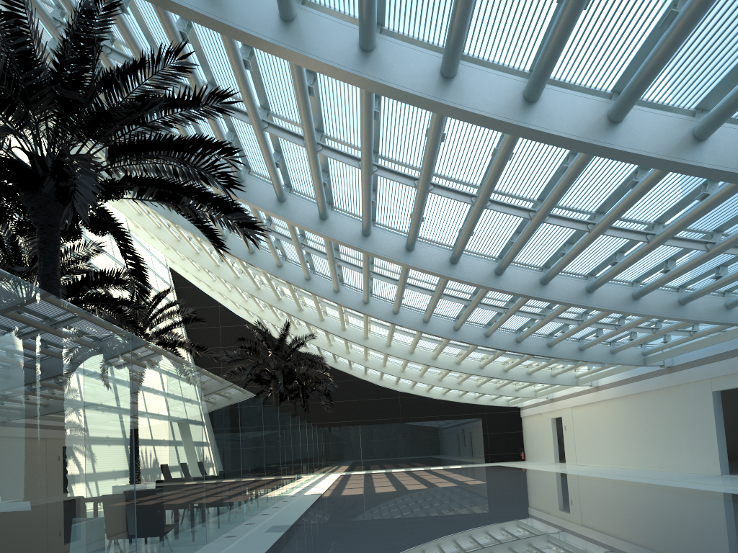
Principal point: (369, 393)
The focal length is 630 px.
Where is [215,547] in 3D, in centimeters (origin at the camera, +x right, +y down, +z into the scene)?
(-219, 220, 894)

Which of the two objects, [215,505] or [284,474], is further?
[284,474]

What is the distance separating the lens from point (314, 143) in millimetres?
9870

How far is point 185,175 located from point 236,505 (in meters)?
5.80

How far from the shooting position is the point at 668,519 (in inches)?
368

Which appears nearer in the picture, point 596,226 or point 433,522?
point 596,226

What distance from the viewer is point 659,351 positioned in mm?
19017

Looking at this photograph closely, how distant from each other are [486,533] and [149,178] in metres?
6.43

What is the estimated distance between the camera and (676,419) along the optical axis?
19.1 metres

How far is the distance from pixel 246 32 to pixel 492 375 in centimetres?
1940

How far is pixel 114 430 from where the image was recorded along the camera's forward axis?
241 inches

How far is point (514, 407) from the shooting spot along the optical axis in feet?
124

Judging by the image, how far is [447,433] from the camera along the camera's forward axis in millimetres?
36203

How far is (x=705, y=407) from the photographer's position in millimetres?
17306

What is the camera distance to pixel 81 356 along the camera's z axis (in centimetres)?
548

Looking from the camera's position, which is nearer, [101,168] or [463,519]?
[101,168]

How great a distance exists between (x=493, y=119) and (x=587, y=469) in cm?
1945

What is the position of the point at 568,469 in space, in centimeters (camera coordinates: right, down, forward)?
(776, 297, 2439)

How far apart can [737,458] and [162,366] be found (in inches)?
891

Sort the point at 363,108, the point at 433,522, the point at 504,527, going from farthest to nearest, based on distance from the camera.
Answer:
the point at 433,522, the point at 504,527, the point at 363,108

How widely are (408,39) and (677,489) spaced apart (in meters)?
11.2

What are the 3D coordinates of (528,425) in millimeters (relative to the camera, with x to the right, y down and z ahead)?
(9207, 1840, 36241)

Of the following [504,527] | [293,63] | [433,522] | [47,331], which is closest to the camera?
[47,331]
